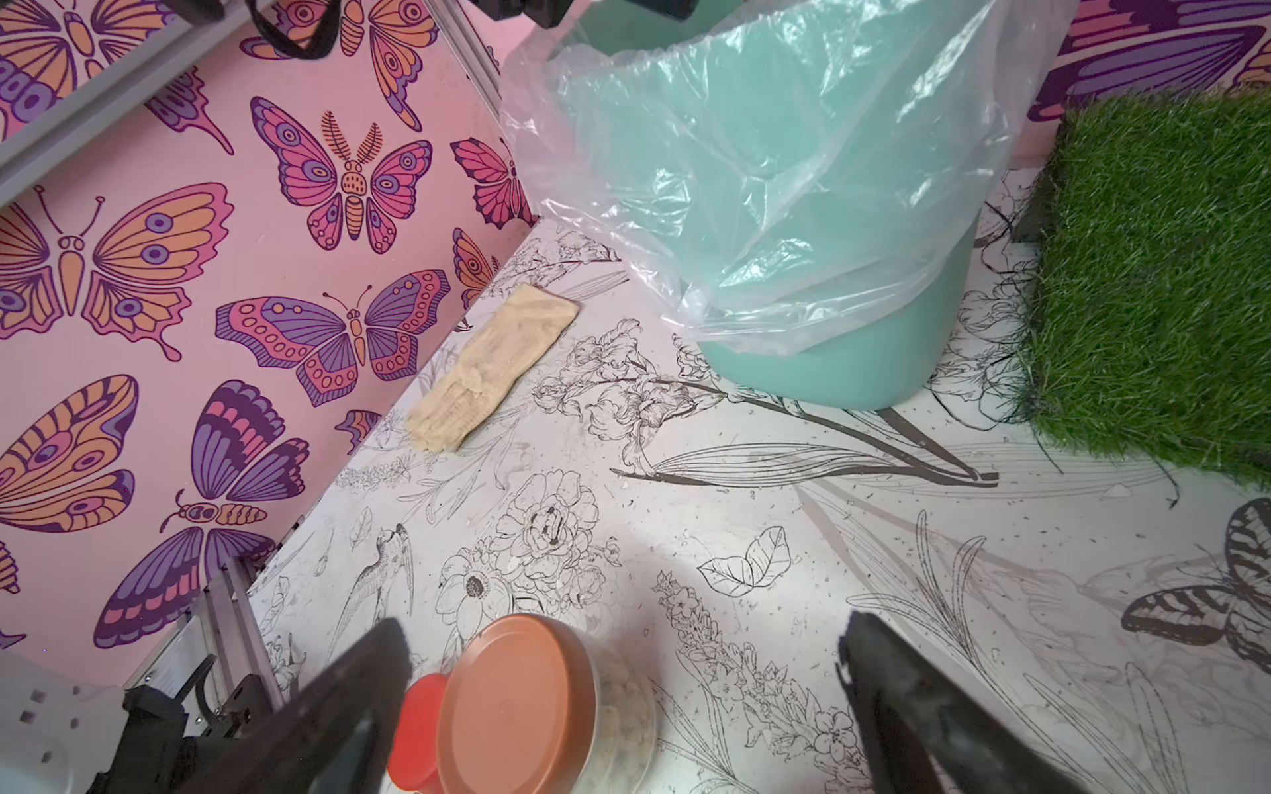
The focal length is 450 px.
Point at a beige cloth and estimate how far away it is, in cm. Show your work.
Pixel: (491, 368)
Edge pixels: (418, 449), (552, 294)
Apparent span = √((552 - 418)² + (449 - 294)²) = 205 px
True span ≈ 24.7 cm
Depth = focal length · true span / apparent span = 450 · 24.7 / 205 = 54.2 cm
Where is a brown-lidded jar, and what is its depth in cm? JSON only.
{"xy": [531, 703], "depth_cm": 21.5}
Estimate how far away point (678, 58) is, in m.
0.165
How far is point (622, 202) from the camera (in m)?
0.208
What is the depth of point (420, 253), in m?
0.699
